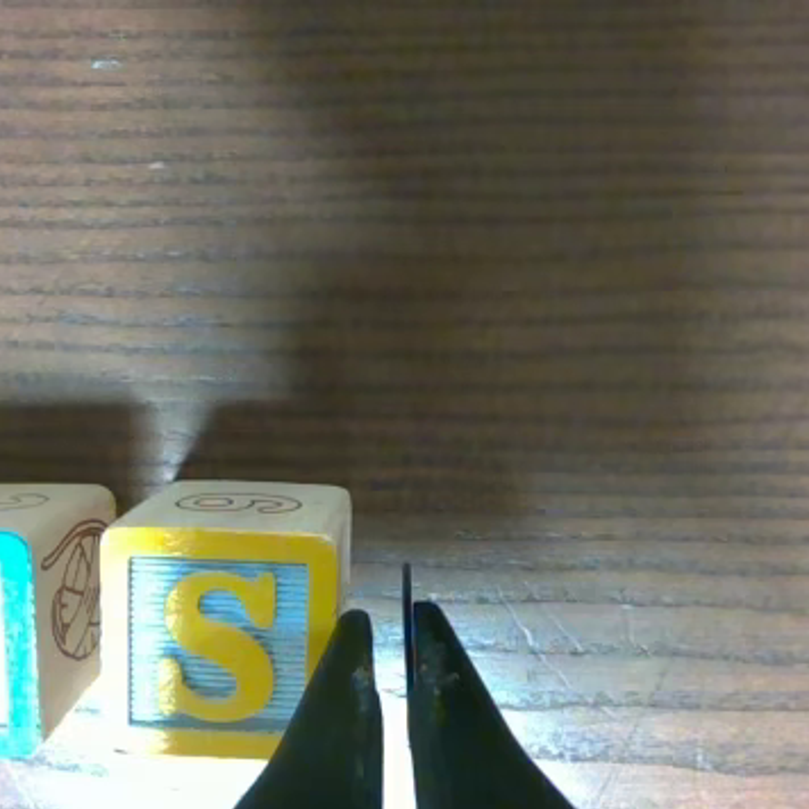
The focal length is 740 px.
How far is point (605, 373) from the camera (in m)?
0.118
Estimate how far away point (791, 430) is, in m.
0.118
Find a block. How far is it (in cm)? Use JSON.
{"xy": [228, 555], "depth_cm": 8.9}
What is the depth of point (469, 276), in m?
0.117
